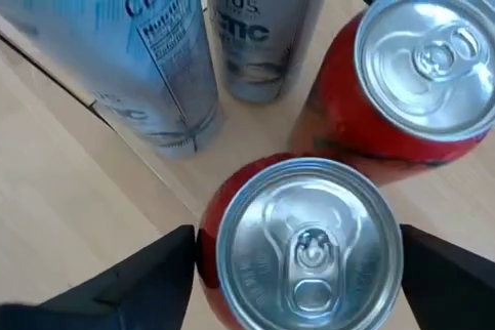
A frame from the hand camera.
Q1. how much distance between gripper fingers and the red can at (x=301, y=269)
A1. roughly 2.3 centimeters

